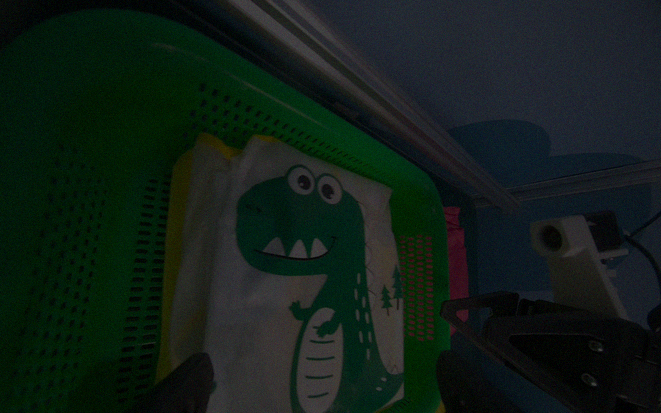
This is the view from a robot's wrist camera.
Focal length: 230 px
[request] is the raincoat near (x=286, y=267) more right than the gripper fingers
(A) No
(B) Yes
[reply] A
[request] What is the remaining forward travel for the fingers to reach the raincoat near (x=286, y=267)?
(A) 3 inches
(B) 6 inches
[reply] A
